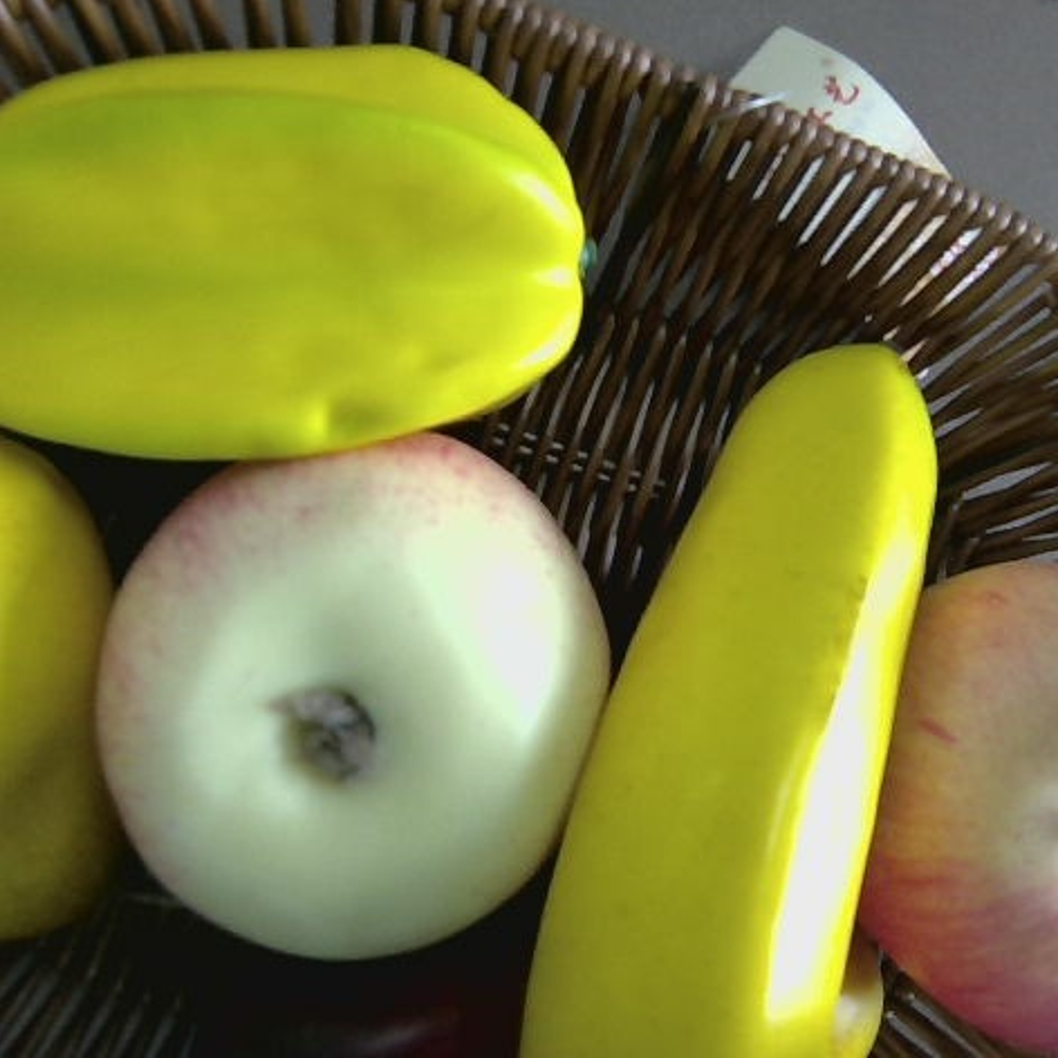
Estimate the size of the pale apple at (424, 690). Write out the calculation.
Actual size: about 7.1 cm
Opposite edges: (101, 744), (608, 660)
Size in the image = sqrt((608 - 101)^2 + (744 - 660)^2) = 514 px
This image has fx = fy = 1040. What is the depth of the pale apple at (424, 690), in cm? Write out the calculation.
Depth = focal length * actual size / size in the image = 1040 * 7.1 / 514 = 14.4 cm
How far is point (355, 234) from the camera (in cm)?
14.2
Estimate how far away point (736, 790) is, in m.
0.13
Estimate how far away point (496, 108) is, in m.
0.16
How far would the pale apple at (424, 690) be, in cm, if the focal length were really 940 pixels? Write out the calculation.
Depth = focal length * actual size / size in the image = 940 * 7.1 / 514 = 13.0 cm
